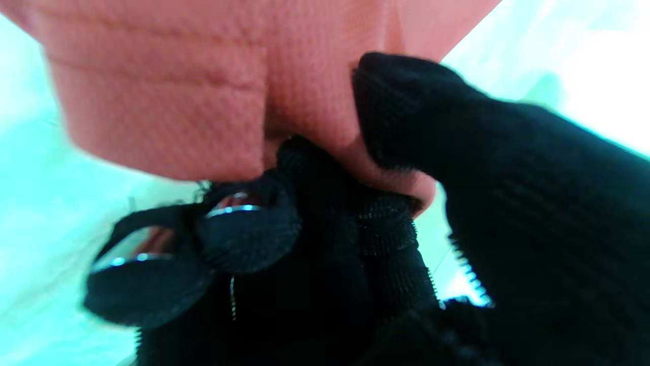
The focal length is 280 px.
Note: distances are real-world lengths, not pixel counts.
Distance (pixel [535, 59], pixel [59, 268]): 0.577 metres
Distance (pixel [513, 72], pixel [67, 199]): 0.489 metres
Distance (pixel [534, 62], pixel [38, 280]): 0.591 metres
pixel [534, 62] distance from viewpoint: 0.427 metres
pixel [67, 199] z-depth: 0.108 metres
